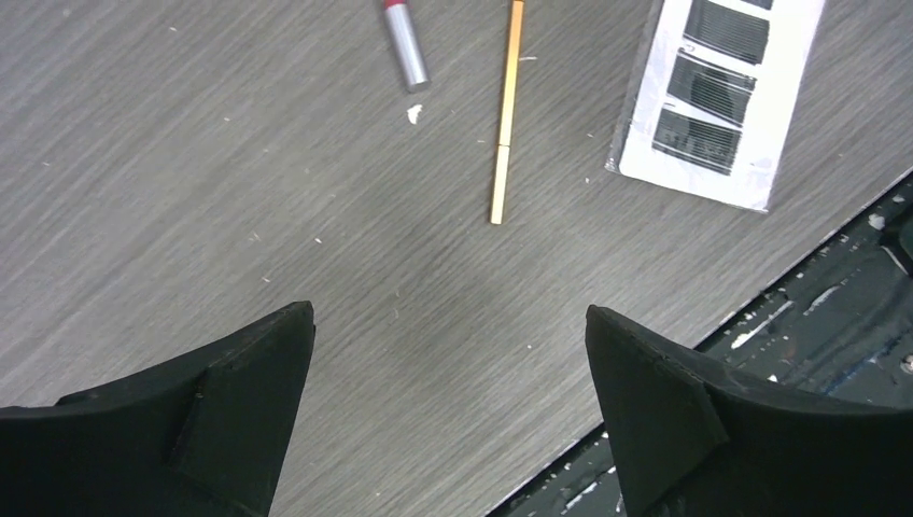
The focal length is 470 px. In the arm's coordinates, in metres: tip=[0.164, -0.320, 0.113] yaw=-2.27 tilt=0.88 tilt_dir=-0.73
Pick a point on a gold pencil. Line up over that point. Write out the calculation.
Gold pencil: pixel (511, 67)
Spot straight below the gripper: (445, 296)
Gap right in the picture ≈ 0.034 m
Gap up in the picture ≈ 0.116 m
Picture right, in the arm's axes = (cos(yaw), sin(yaw)) = (cos(-2.27), sin(-2.27)) = (-0.644, -0.765)
Picture up, in the arm's axes = (-sin(yaw), cos(yaw)) = (0.765, -0.644)
Move = gap right * picture right + gap up * picture up = 0.034 * (-0.644, -0.765) + 0.116 * (0.765, -0.644) = (0.067, -0.101) m
New position = tip + move = (0.164, -0.320) + (0.067, -0.101) = (0.231, -0.421) m
Length of the move = sqrt(0.067^2 + (-0.101)^2) = 0.121 m
Lined up before moving (within 0.02 m)? 0.121 >= 0.02, so no
